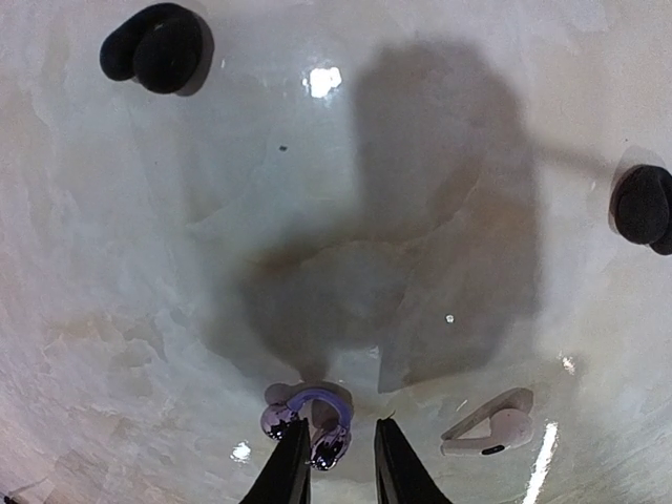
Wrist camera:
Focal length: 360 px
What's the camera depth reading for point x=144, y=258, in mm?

97

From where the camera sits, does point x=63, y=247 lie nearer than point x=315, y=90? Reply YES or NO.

NO

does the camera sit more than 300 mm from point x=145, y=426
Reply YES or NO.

NO

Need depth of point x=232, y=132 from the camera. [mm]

81

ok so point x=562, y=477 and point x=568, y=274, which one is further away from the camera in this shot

point x=562, y=477

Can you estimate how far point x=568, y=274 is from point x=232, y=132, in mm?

96

